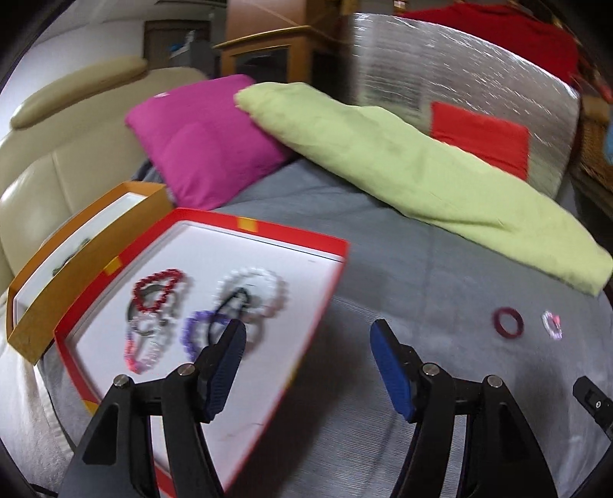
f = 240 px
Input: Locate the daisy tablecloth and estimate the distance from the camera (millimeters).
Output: Not visible
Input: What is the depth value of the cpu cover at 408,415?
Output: Not found
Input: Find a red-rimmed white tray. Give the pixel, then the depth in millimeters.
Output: 264,230, 269 mm
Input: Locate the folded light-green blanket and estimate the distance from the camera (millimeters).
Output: 403,167, 325 mm
